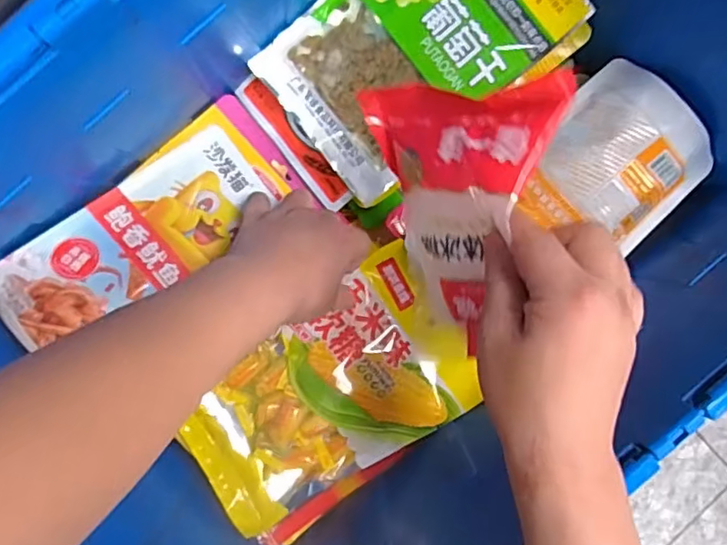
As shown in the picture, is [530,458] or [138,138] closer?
[530,458]

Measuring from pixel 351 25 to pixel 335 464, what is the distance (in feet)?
1.245

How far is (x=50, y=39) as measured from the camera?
305 mm

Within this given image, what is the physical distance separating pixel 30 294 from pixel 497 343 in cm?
36.1

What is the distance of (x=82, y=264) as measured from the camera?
0.482 metres

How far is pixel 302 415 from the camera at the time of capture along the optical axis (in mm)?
522

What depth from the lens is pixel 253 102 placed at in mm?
538

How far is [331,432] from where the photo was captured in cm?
52.8

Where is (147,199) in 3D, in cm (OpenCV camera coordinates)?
(-17.9, -6.1, 50.6)

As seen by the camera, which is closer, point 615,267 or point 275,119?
point 615,267

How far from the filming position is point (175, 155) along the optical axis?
20.66 inches

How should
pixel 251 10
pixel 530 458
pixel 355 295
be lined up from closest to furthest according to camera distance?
1. pixel 530 458
2. pixel 251 10
3. pixel 355 295

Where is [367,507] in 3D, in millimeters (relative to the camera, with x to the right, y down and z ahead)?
(4, 207, 516)

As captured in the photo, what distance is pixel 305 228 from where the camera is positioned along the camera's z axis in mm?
443

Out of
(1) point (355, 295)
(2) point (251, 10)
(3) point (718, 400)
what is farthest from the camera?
(1) point (355, 295)

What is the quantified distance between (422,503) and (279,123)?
0.358 metres

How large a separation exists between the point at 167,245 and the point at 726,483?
1199 millimetres

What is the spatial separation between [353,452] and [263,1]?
38.7 centimetres

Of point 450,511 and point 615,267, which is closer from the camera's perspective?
point 615,267

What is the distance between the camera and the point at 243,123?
1.764 ft

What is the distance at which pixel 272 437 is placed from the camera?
1.689ft

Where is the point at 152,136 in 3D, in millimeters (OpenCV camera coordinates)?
(-179, -115, 516)

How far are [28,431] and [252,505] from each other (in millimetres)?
329
